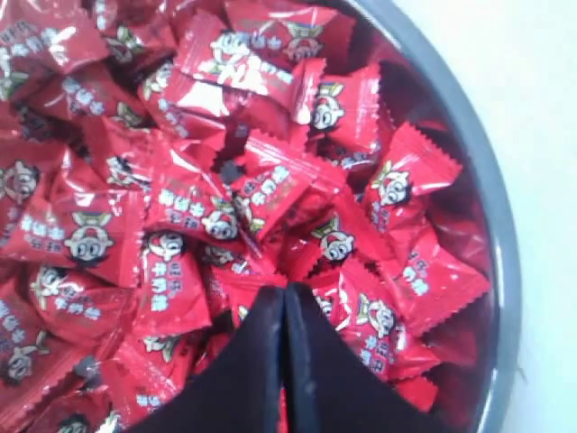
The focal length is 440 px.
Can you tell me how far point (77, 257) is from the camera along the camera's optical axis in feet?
0.43

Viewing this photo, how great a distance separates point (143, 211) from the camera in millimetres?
139

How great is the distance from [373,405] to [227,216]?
0.07 meters

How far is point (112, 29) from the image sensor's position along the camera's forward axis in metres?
0.13

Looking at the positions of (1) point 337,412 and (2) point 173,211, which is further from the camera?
(2) point 173,211

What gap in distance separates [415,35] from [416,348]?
0.10 m

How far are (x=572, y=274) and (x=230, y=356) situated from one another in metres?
0.16

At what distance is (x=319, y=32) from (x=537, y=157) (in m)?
0.10

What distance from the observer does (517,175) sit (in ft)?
0.57

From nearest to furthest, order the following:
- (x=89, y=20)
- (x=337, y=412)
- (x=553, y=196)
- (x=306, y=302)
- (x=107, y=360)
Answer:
(x=337, y=412) < (x=306, y=302) < (x=89, y=20) < (x=107, y=360) < (x=553, y=196)

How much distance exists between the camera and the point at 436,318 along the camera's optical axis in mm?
145

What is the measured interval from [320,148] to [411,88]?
3.4 cm

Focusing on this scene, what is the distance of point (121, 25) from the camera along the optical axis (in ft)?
0.43

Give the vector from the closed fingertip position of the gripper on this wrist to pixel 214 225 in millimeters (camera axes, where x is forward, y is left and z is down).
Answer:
(11, 21, -24)

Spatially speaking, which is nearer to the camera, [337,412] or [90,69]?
[337,412]

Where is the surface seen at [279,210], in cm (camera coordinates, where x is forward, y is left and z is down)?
(13.2, 0.2, 0.4)

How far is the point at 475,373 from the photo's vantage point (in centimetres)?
14.0

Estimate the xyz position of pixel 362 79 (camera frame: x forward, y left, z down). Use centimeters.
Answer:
(13.9, -2.4, -3.7)

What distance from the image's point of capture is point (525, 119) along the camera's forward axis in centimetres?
17.3

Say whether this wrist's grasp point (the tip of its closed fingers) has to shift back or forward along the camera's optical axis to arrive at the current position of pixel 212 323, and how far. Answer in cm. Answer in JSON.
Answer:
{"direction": "forward", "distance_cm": 2.8}

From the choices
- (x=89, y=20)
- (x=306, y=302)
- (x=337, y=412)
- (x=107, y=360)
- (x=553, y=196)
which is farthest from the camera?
(x=553, y=196)

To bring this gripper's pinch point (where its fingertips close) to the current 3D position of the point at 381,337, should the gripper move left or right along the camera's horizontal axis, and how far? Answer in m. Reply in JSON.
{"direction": "right", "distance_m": 0.030}

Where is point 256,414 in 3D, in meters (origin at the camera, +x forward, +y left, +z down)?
(0.062, 0.004, 0.030)

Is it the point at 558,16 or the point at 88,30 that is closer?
the point at 88,30

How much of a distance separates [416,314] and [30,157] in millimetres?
132

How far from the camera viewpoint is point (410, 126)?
0.14 meters

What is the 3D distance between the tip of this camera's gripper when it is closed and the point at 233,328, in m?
0.04
